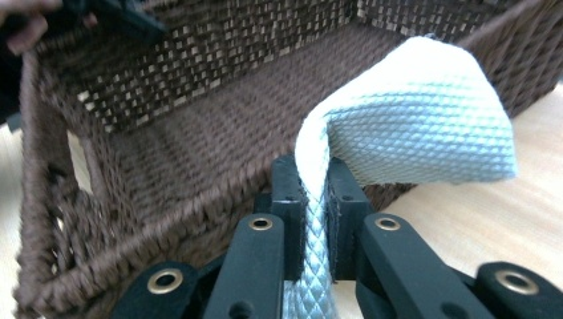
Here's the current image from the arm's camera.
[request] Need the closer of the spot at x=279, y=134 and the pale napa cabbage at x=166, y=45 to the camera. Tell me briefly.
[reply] I don't see the pale napa cabbage anywhere in the frame.
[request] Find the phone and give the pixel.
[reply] The camera can't see the phone from here.
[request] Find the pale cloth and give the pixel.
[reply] x=424, y=113
